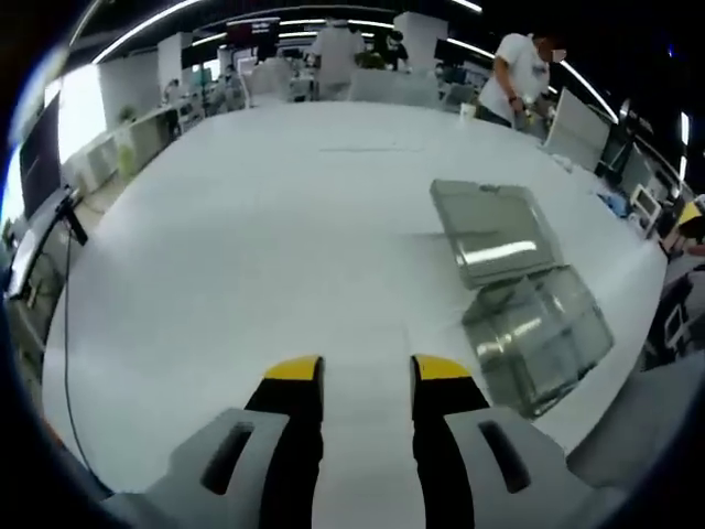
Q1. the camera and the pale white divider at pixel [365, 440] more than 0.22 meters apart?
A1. No.

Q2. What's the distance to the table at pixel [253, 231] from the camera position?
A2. Approx. 0.264 meters.

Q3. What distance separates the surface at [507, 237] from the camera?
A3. Approx. 0.215 meters.

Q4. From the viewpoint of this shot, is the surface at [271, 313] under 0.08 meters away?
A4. No.

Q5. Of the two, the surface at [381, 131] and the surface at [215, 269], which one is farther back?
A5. The surface at [381, 131].

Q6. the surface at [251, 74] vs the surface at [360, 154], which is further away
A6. The surface at [251, 74].

